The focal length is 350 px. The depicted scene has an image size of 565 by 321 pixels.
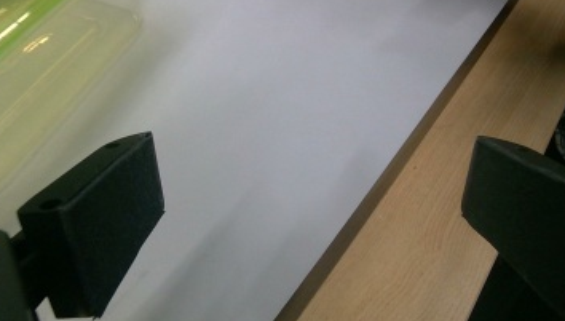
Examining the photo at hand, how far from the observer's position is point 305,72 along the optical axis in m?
0.184

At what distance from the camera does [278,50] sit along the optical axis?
0.626ft

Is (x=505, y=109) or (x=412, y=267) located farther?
(x=505, y=109)

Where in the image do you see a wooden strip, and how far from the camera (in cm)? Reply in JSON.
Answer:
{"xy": [444, 230], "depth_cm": 16.0}

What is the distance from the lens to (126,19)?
19.2 centimetres

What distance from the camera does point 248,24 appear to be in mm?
199

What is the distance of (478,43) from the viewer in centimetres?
21.3

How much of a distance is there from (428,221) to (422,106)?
0.196ft

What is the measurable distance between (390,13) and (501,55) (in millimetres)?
80

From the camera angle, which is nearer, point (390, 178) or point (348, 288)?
point (348, 288)

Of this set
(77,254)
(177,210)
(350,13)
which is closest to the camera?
(77,254)

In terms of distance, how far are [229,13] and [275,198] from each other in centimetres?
12.1

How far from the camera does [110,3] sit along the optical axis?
19.8 cm

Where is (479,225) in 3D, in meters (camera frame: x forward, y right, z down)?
(0.091, 0.053, 0.017)

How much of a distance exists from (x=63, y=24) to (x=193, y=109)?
0.304 ft

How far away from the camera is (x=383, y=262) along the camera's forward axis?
15.0 centimetres

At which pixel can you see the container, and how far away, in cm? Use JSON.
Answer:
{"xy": [23, 63], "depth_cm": 17.0}

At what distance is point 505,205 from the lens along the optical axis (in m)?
0.082

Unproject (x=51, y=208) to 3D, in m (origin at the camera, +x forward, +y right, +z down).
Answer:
(0.063, -0.041, 0.009)
